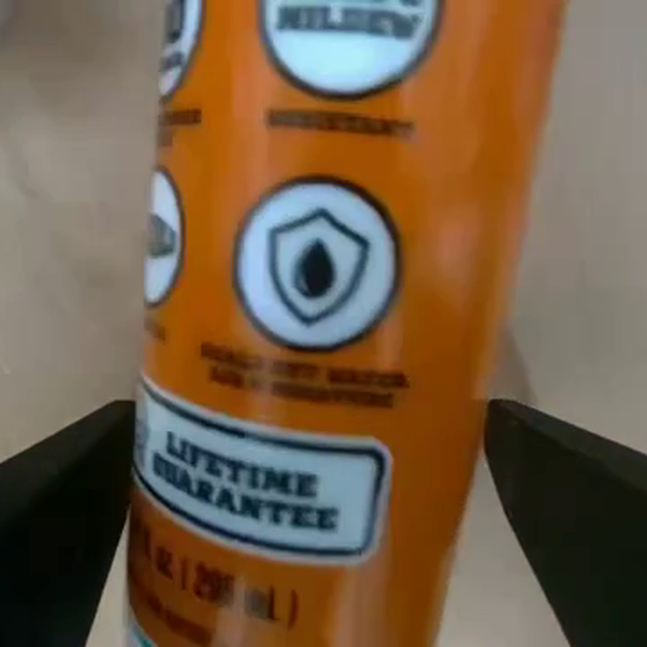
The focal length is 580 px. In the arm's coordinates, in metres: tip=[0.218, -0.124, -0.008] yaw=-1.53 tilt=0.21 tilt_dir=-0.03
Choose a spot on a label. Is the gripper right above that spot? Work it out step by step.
Label: pixel (277, 491)
Where the gripper would land: (317, 430)
Gap right in the picture ≈ -0.009 m
Gap up in the picture ≈ 0.007 m (measured in the arm's xy plane; from this camera angle, the point appears below the landing spot)
Picture right, in the arm's axes = (cos(yaw), sin(yaw)) = (cos(-1.53), sin(-1.53)) = (0.041, -0.999)
Picture up, in the arm's axes = (-sin(yaw), cos(yaw)) = (0.999, 0.041)
Move = gap right × picture right + gap up × picture up = -0.009 × (0.041, -0.999) + 0.007 × (0.999, 0.041) = (0.007, 0.009) m
New position = tip + move = (0.218, -0.124) + (0.007, 0.009) = (0.225, -0.115) m
Distance to move = √(0.007² + 0.009²) = 0.011 m
Lined up (within 0.02 m)? 0.011 < 0.02, so yes
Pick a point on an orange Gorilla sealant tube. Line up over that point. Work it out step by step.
Orange Gorilla sealant tube: pixel (353, 115)
Where the gripper would land: (317, 430)
Gap right in the picture ≈ -0.001 m
Gap up in the picture ≈ 0.047 m
Picture right, in the arm's axes = (cos(yaw), sin(yaw)) = (cos(-1.53), sin(-1.53)) = (0.041, -0.999)
Picture up, in the arm's axes = (-sin(yaw), cos(yaw)) = (0.999, 0.041)
Move = gap right × picture right + gap up × picture up = -0.001 × (0.041, -0.999) + 0.047 × (0.999, 0.041) = (0.047, 0.003) m
New position = tip + move = (0.218, -0.124) + (0.047, 0.003) = (0.265, -0.121) m
Distance to move = √(0.047² + 0.003²) = 0.047 m
Already lined up (within 0.02 m)? 0.047 ≥ 0.02, so no
